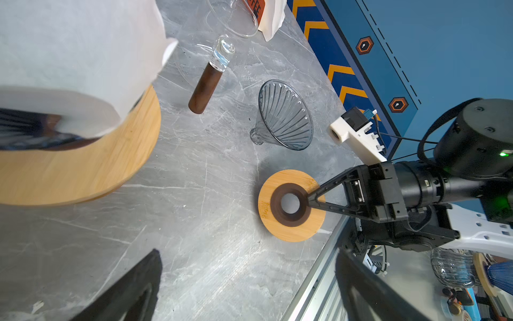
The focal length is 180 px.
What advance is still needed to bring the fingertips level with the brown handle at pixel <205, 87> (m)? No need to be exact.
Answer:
0.18 m.
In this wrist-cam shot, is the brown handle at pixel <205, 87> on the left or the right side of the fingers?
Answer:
Left.
